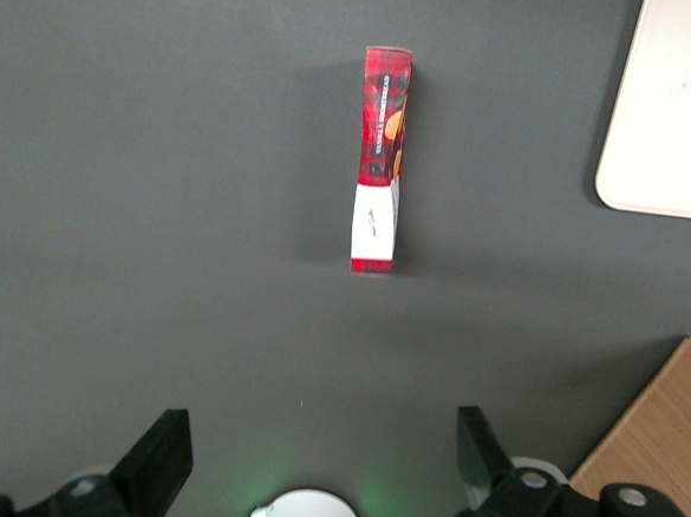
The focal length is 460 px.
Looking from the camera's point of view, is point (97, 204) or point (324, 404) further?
point (324, 404)

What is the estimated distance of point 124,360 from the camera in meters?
0.634

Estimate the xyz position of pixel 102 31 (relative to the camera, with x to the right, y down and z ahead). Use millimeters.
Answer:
(-266, -249, 506)

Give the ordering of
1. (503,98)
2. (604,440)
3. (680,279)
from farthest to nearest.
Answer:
1. (604,440)
2. (680,279)
3. (503,98)

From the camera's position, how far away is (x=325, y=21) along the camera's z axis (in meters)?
0.486

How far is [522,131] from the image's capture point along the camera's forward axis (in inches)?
19.81

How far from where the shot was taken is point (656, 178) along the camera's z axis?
50.5cm

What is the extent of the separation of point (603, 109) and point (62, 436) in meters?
0.843

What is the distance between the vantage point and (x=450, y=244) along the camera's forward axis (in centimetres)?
54.8

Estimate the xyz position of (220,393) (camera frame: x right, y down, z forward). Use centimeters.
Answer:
(-17.4, 18.9, 63.8)

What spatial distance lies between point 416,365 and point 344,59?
0.383 m

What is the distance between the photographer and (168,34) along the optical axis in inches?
19.77

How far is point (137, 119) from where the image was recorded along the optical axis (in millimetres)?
533

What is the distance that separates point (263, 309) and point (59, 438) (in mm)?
391

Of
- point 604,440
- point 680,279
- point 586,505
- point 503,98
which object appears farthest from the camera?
point 604,440

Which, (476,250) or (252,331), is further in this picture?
(252,331)

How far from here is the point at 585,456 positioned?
623mm

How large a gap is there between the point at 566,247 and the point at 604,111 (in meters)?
0.155

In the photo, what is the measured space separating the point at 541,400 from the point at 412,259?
26.5cm

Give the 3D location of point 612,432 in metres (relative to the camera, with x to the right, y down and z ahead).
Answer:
(0.353, 0.230, 0.593)

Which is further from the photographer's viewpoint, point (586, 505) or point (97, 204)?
point (97, 204)

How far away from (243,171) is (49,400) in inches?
17.87

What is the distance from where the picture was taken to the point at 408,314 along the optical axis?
580 millimetres
